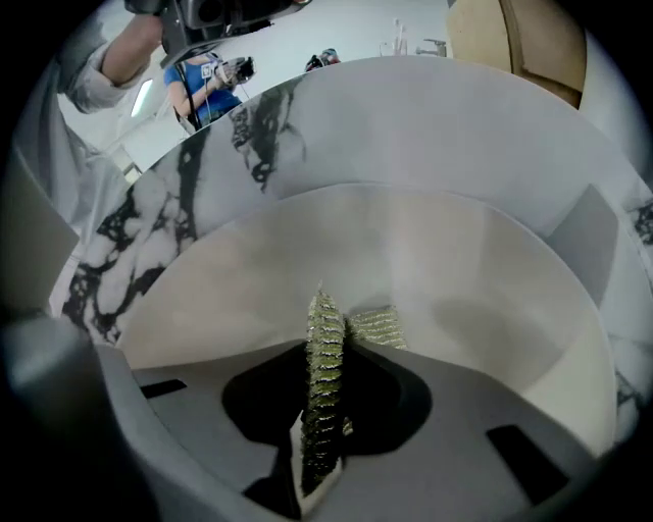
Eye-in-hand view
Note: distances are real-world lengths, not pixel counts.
Distance (pixel 254,163, pixel 266,177):
2 cm
pixel 187,241 camera range:
9 cm
pixel 254,163 z distance from camera:
12 cm
camera-to-pixel 208,141 distance:
9 cm
pixel 266,177 vs pixel 314,125 closest:
pixel 314,125
camera-to-pixel 266,135 distance:
10 cm
pixel 314,125 distance from pixel 266,135:
4 cm
line length pixel 195,175 to pixel 208,141:
3 cm
